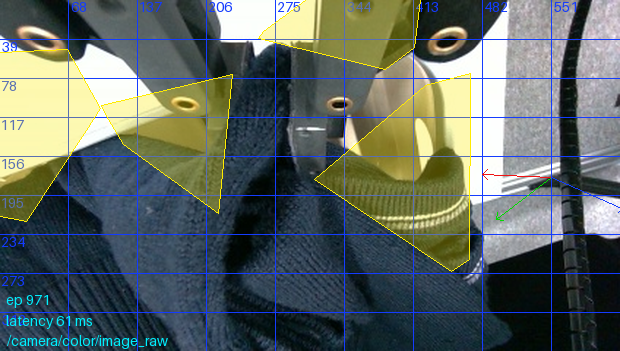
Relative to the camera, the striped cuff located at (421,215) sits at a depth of 11 cm.
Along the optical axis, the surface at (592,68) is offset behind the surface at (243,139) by 84 cm.
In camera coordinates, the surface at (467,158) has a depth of 25 cm.
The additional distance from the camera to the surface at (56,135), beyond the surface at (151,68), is 5 cm.
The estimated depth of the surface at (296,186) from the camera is 9 cm.
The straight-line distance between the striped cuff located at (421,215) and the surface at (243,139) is 7 cm.
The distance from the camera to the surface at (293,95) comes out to 8 cm.
